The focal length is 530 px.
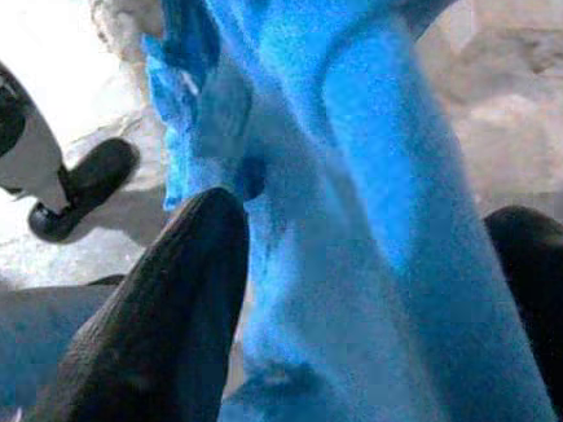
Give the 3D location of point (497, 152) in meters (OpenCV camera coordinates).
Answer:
(0.353, -0.096, 0.830)

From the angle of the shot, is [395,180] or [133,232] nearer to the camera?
[395,180]

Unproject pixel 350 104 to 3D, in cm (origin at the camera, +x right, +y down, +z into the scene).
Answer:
(0.9, -1.3, 6.4)

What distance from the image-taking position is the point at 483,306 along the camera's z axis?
0.059 metres

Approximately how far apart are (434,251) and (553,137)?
898mm

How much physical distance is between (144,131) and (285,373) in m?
0.748

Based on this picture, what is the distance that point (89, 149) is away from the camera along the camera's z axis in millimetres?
817

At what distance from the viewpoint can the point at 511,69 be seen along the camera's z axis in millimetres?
854

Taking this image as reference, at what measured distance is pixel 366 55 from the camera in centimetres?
6.3

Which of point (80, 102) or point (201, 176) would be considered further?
point (80, 102)

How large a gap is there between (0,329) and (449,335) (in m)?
0.298

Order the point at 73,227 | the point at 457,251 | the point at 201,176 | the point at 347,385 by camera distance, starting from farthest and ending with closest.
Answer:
the point at 73,227
the point at 201,176
the point at 347,385
the point at 457,251

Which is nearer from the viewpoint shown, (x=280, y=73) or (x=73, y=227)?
(x=280, y=73)

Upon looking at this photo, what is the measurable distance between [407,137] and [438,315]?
0.021 metres

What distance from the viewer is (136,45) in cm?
84.8

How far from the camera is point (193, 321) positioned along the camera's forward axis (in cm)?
6.9

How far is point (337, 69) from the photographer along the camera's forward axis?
0.066 meters

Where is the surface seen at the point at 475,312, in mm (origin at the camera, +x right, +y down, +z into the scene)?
(23, 12, 59)

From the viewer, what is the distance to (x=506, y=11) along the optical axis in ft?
2.873

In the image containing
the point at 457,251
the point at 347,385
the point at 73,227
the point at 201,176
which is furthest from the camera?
the point at 73,227

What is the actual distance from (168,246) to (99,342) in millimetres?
18

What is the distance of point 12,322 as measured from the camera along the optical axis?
1.012 feet
